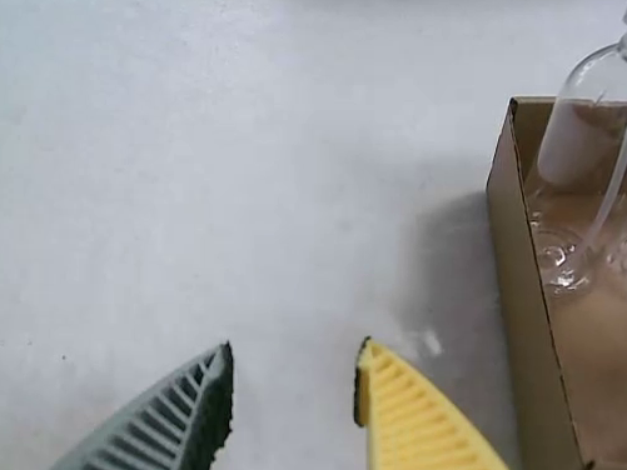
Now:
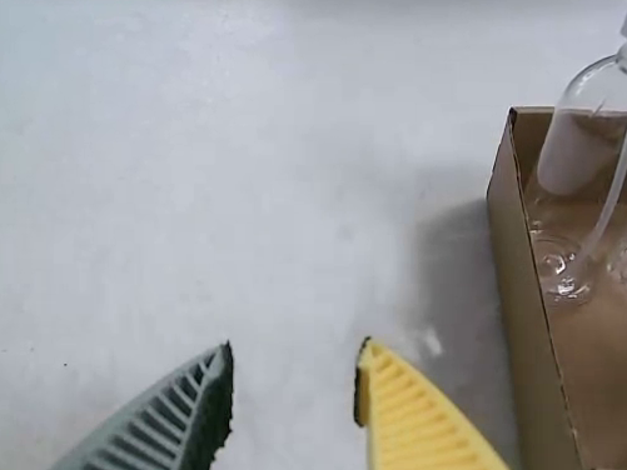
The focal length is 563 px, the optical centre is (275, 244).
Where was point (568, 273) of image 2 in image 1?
[568, 265]
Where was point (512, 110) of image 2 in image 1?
[512, 100]
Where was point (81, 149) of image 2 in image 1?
[79, 140]
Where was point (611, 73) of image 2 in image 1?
[612, 62]
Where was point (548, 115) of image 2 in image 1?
[549, 105]
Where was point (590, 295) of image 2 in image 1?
[589, 287]
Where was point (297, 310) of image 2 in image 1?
[295, 302]
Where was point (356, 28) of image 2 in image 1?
[355, 18]
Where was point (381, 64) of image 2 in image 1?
[380, 54]
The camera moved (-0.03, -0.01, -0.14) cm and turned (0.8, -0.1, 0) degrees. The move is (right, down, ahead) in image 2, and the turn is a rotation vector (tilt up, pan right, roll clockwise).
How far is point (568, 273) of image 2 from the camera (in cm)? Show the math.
Same point in image 1: (568, 265)
Lens distortion: small
Without the rotation = (568, 265) rotated by (-0.8, 0.1, 0) degrees = (569, 273)
Shift in x = 569 - 568 = 1 px, too small to triangulate
Depth ≈ 23.3 cm
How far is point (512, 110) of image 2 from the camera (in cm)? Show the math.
Same point in image 1: (512, 100)
Lens distortion: small
Without the rotation = (512, 100) rotated by (-0.8, 0.1, 0) degrees = (512, 108)
Shift in y = 108 - 110 = -2 px, too small to triangulate
Depth ≈ 23.1 cm
